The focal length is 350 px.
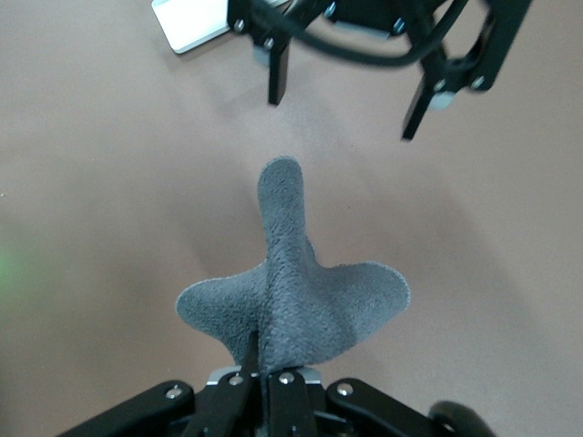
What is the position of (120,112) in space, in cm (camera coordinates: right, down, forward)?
(-23.2, -14.4, 47.0)

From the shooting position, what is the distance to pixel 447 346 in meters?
0.37

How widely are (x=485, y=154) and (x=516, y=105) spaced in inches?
3.10

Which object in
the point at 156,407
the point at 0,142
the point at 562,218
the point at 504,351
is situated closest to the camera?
the point at 156,407

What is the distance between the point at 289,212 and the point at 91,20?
0.55 metres

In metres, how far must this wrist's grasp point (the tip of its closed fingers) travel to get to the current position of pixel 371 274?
0.06

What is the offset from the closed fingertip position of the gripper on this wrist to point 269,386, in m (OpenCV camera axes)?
(0.002, -0.003, -0.045)

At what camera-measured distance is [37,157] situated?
466 mm

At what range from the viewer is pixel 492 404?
1.157ft

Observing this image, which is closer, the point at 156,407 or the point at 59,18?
the point at 156,407

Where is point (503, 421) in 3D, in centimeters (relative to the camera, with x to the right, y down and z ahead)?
(21.0, 20.3, 35.1)

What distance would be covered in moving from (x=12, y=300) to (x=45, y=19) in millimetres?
414

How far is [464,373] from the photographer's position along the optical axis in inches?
14.24

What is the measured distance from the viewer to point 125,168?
0.45m

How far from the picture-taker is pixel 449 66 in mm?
218

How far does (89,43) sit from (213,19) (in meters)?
0.19

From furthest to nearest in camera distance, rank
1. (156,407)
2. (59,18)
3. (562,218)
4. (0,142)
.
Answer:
(59,18), (0,142), (562,218), (156,407)

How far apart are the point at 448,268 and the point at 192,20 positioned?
46.4 centimetres

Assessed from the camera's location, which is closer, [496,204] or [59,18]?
[496,204]

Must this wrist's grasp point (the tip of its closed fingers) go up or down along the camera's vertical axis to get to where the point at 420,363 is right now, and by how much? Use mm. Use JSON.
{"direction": "down", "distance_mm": 91}

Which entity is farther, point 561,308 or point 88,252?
point 88,252

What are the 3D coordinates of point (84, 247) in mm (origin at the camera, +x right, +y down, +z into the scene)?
(-255, 33, 426)

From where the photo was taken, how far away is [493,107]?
43.2 cm

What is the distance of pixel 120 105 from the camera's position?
473 millimetres

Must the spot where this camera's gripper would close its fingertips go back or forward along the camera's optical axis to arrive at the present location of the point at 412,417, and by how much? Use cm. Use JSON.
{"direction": "back", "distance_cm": 6.9}

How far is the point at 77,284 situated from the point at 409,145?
43.1 cm

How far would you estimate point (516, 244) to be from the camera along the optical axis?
0.39 metres
